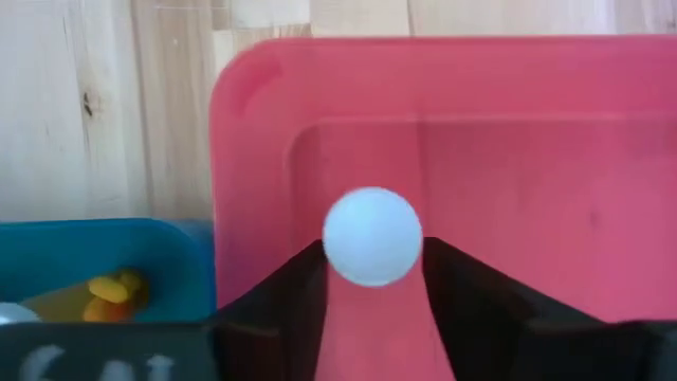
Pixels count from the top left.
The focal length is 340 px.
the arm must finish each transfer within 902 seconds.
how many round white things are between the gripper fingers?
there's just one between the fingers.

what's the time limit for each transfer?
each transfer has to be done within 902 seconds.

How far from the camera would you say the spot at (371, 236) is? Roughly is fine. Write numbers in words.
Nine centimetres.

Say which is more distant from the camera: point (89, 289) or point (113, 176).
Point (113, 176).

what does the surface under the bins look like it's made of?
it looks like it's made of light wood.

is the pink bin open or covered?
open at the top

